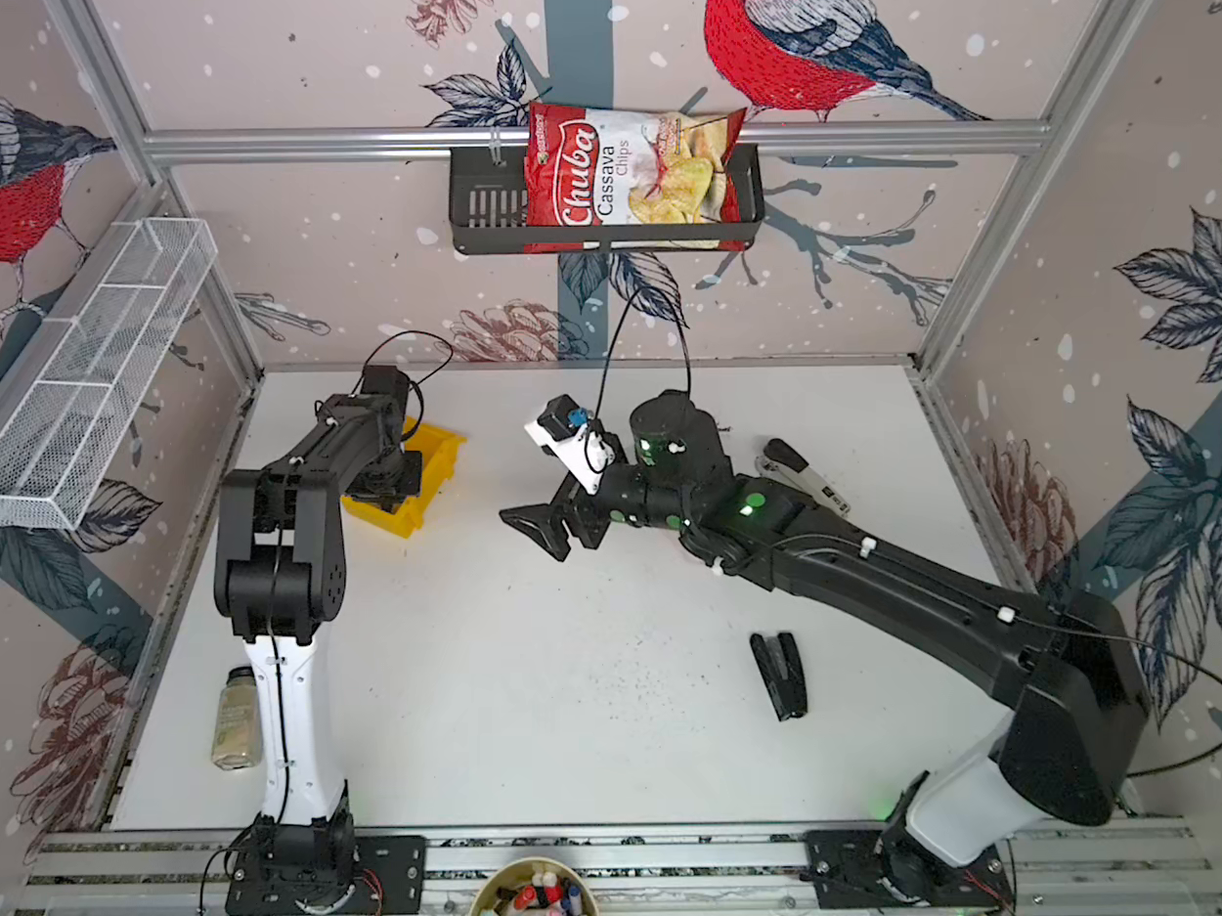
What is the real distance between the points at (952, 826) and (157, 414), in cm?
104.9
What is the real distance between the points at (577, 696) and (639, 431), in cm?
43.5
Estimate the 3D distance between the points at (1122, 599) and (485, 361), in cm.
96.0
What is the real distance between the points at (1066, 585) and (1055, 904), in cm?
39.4
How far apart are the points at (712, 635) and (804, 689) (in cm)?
12.5
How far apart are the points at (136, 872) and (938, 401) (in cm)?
132.2
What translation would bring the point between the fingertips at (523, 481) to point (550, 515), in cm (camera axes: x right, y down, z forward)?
2.9, 2.4, -9.6
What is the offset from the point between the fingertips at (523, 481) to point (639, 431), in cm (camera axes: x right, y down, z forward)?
10.4, -5.4, -15.8
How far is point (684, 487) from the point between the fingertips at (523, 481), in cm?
21.3
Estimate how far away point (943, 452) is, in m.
1.14
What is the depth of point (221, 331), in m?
1.18
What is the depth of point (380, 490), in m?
0.94
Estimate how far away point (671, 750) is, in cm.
84.1
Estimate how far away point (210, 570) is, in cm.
100.4
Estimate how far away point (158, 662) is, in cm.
95.8
